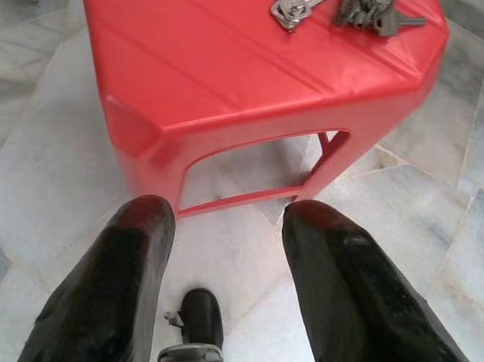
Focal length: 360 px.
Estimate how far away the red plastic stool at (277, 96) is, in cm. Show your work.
Physical size ≈ 23.8 cm
Opposite edges: (101, 96), (425, 96)
Size in the image = 425 - 101 = 324 px
Distance = focal length * physical size / size in the image = 360 * 23.8 / 324 = 26.4 cm
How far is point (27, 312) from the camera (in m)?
0.621
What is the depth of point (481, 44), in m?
0.775
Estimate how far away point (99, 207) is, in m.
0.657
